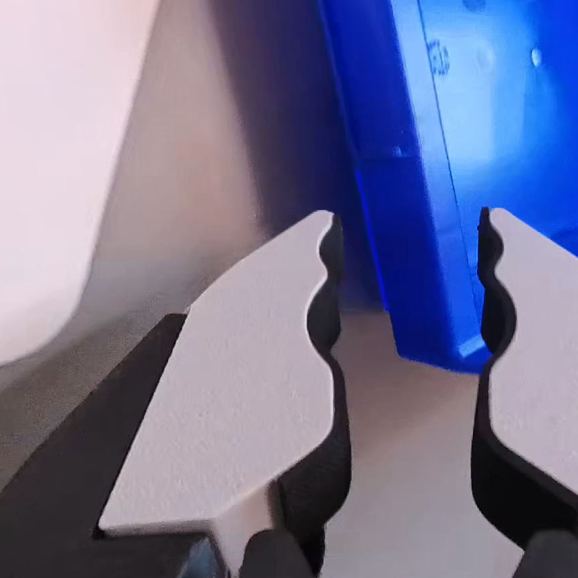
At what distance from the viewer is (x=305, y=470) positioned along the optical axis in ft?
0.236

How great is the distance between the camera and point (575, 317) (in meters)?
0.084

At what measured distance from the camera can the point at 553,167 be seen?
0.840ft

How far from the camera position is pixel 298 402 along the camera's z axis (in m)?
0.080

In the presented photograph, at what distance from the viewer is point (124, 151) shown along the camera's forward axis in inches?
6.13

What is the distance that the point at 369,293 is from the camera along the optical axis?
199mm
